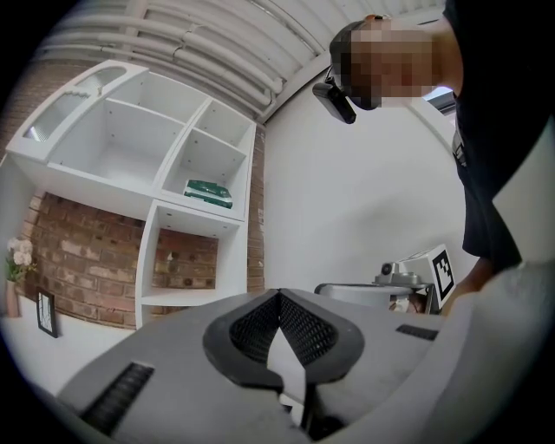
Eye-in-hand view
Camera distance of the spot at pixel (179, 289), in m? 0.455 m.
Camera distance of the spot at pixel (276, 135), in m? 1.154 m.
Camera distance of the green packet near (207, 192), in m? 0.400 m.
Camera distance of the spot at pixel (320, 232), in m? 0.615 m.
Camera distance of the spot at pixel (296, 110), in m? 1.034 m.
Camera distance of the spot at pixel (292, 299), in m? 0.088 m.
